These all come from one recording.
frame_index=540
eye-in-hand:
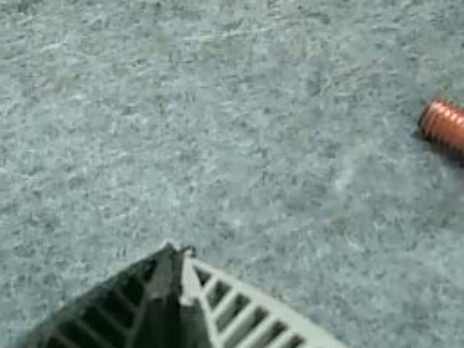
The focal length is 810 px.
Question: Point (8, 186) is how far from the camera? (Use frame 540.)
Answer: 18.1 cm

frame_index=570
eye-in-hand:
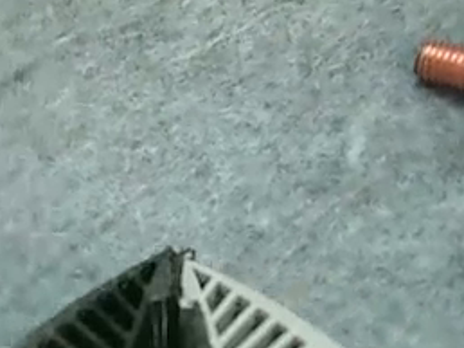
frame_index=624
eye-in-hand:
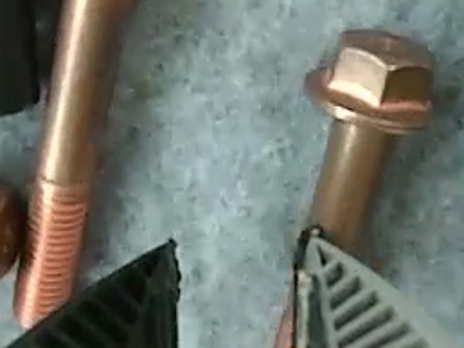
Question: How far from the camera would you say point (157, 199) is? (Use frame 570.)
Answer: 18.4 cm

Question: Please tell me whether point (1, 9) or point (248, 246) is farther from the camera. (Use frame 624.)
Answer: point (248, 246)

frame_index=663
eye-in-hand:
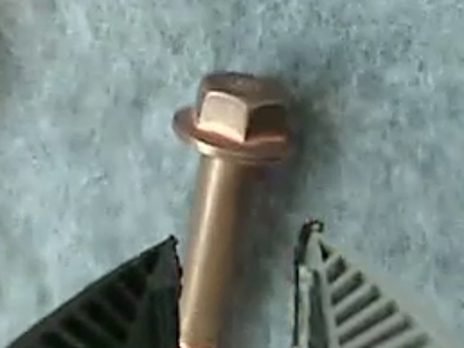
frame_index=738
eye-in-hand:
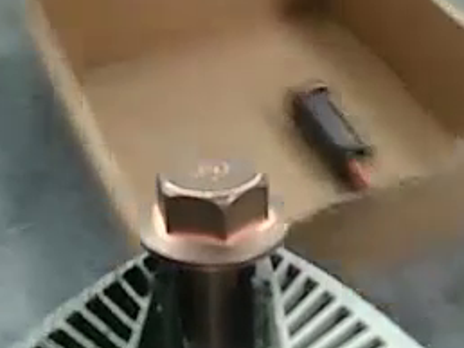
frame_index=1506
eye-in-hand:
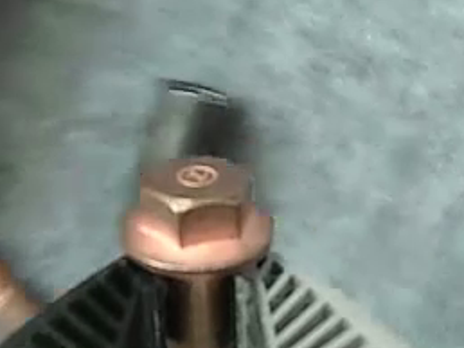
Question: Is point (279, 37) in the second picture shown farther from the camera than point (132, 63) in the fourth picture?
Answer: yes

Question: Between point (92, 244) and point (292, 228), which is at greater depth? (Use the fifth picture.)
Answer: point (92, 244)

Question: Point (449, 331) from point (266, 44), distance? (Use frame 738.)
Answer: 16.6 cm

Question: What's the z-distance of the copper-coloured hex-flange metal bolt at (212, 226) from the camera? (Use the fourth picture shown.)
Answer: 13.9 cm

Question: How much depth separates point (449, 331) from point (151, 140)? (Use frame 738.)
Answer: 6.0 cm

